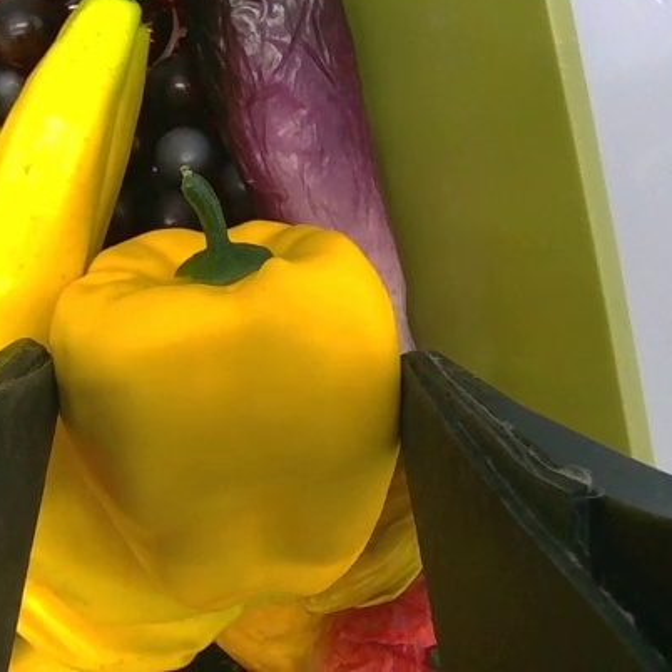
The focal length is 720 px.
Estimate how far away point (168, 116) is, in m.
0.21
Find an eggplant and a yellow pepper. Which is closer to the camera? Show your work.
Eggplant: at (266, 15), depth: about 17.9 cm
Yellow pepper: at (221, 341), depth: about 12.2 cm
Comparison: 12.2 < 17.9
Closer to the camera: yellow pepper
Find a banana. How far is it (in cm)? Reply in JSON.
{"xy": [29, 241], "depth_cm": 14.5}
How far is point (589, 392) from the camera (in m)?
0.17
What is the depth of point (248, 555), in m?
0.14
